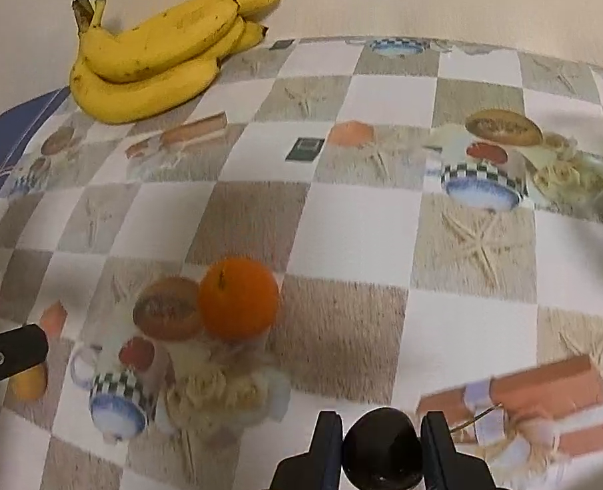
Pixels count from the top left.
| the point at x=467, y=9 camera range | 11.7 inches |
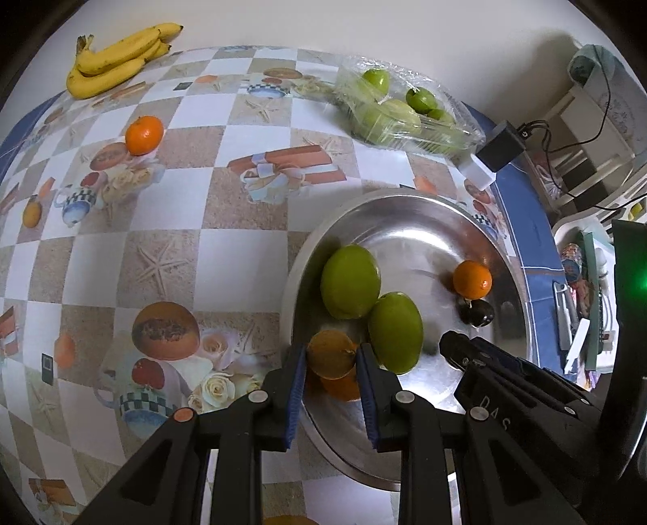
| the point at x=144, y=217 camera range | 6.1 inches |
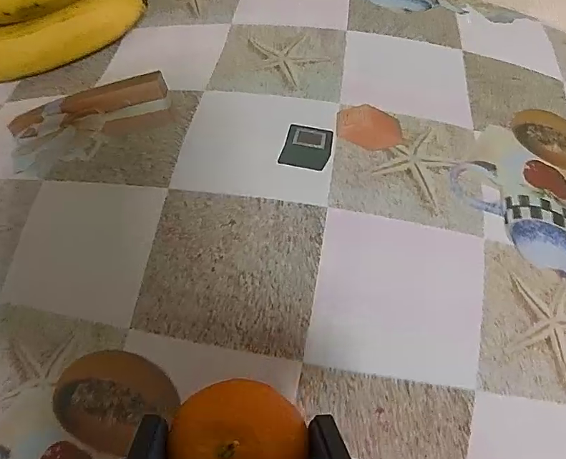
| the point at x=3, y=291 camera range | 6.5 inches |
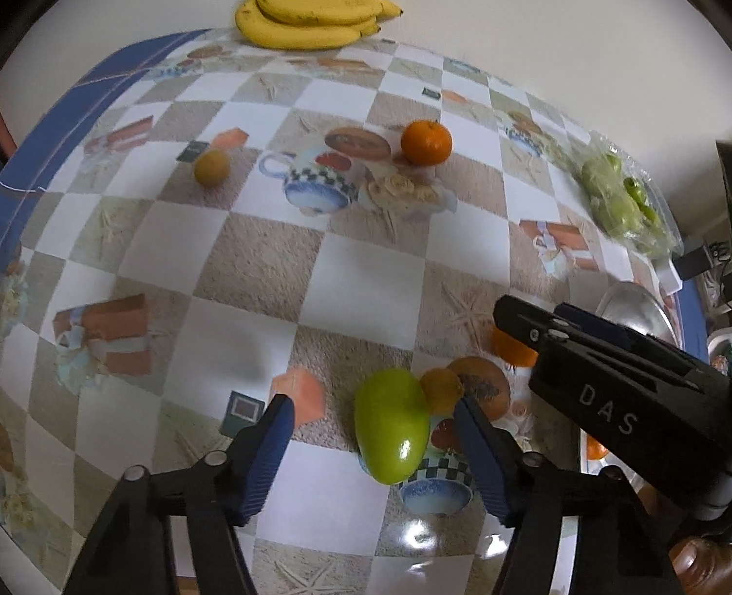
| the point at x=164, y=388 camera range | 5.2 inches |
